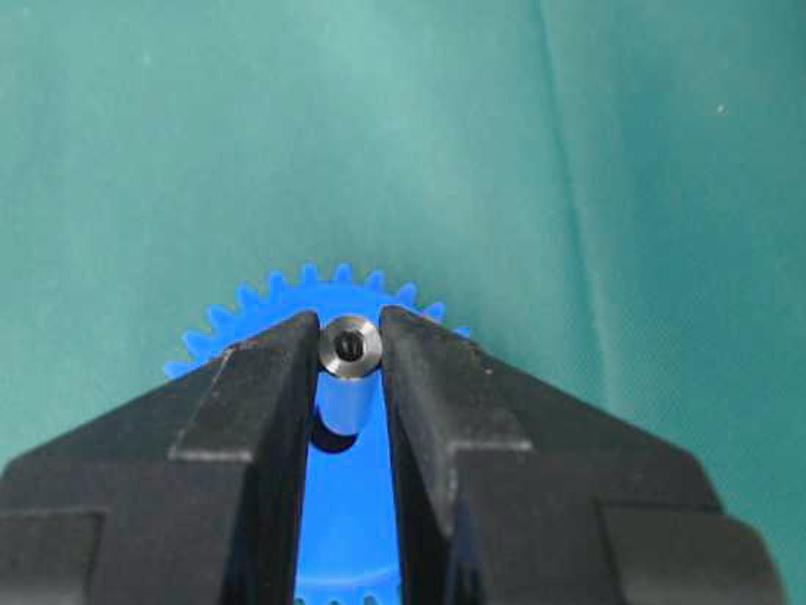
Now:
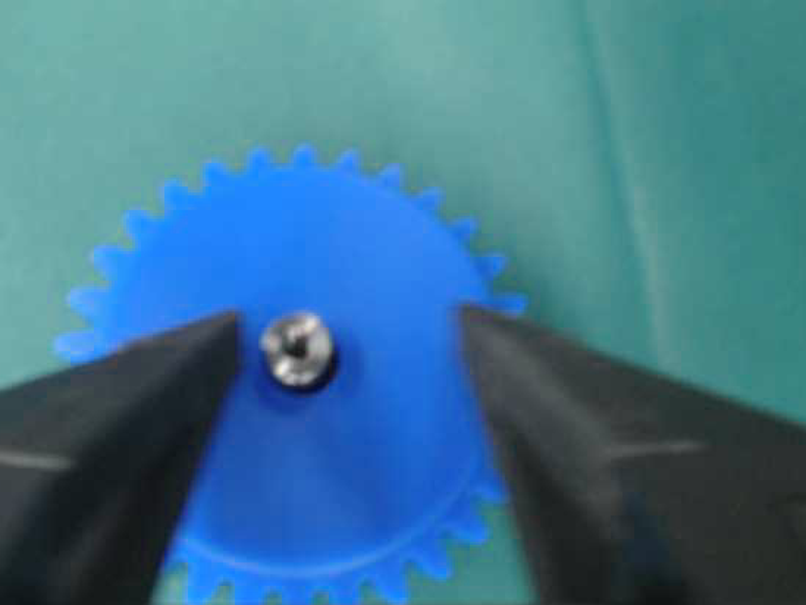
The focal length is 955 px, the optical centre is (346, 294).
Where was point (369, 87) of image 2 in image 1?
[394, 207]
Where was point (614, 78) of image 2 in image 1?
[585, 206]
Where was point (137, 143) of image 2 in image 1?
[214, 244]
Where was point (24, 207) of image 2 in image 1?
[125, 291]
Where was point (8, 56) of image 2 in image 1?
[116, 172]
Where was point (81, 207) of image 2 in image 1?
[169, 292]
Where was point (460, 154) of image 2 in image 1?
[463, 262]
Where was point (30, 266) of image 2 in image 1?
[128, 337]
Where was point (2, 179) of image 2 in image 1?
[109, 268]
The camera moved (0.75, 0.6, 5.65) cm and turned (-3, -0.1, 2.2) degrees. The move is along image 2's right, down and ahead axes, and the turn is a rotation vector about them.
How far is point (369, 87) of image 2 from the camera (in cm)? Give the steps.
Same point in image 1: (394, 207)
Lens distortion: small
With the camera's turn undone = (394, 207) rotated by (3, 0.1, -2.2) degrees = (392, 154)
Parallax in y = 154 - 87 = 67 px
Pixels from centre = 154 - 294 = -140 px
Depth = (focal length × move down - pixels from centre × move ahead) / parallax = (955 × 0.6 - (-140) × 5.65) / 67 = (573 - (-791)) / 67 = 1364 / 67 = 20.4 cm
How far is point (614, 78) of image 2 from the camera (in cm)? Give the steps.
Same point in image 1: (585, 206)
Lens distortion: small
With the camera's turn undone = (585, 206) rotated by (3, 0.1, -2.2) degrees = (584, 146)
Parallax in y = 146 - 78 = 68 px
Pixels from centre = 146 - 294 = -148 px
Depth = (focal length × move down - pixels from centre × move ahead) / parallax = (955 × 0.6 - (-148) × 5.65) / 68 = (573 - (-836.2)) / 68 = 1409.2 / 68 = 20.7 cm
